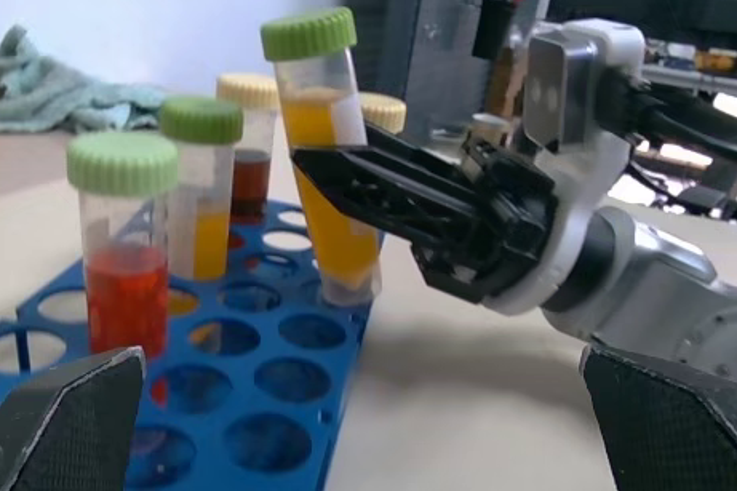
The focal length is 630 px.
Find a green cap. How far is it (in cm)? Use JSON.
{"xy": [317, 32], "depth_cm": 21.3}
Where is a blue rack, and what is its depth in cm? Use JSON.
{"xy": [229, 463], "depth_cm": 18.4}
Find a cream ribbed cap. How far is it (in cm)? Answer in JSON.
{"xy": [386, 112], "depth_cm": 29.8}
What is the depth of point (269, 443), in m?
0.205
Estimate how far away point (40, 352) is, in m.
0.258
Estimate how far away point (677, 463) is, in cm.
7.6
